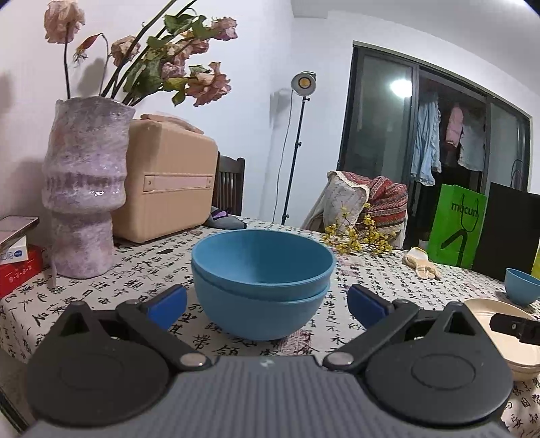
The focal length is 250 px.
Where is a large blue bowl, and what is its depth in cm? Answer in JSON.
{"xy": [255, 320], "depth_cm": 21.5}
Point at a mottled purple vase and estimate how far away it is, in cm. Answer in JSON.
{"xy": [85, 172], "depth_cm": 25.0}
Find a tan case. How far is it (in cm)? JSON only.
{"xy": [171, 161], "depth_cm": 48.2}
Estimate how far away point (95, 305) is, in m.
0.241
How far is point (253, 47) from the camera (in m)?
1.239
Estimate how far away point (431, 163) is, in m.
2.498
